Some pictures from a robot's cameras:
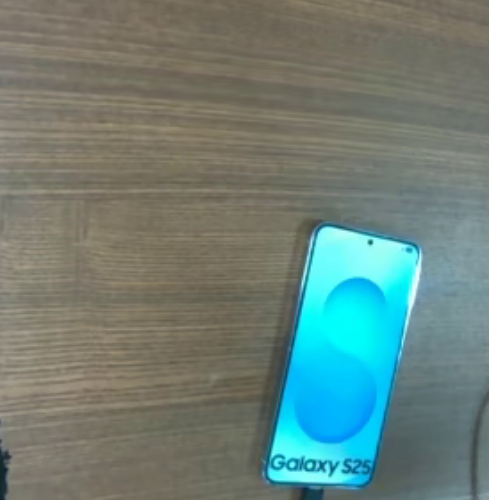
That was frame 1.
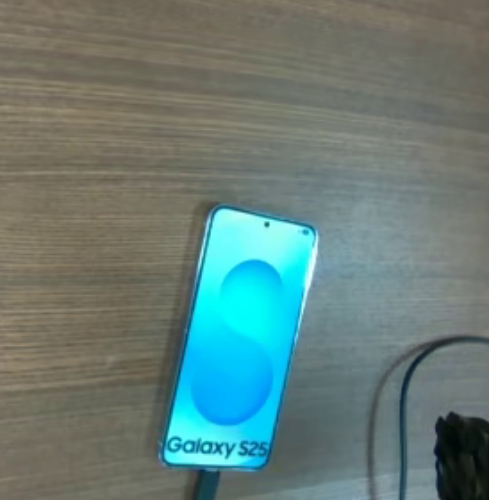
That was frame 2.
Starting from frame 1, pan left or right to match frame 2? Right
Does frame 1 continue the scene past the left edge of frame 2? Yes
